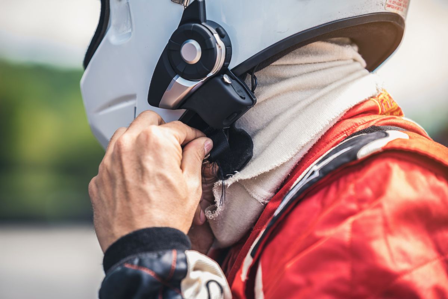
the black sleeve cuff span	3 inches
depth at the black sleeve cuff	19 inches
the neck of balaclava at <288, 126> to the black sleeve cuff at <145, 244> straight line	7 inches
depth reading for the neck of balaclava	23 inches
